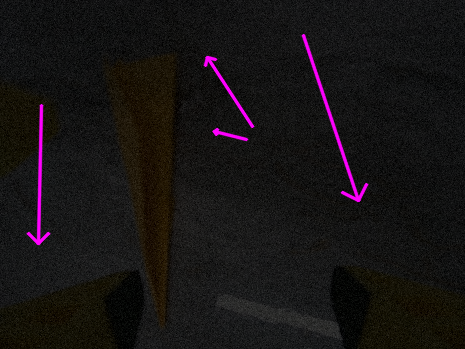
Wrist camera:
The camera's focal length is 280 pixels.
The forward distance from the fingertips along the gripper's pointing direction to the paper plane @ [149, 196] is 0.11 m.
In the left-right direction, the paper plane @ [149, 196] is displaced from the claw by 0.06 m left.
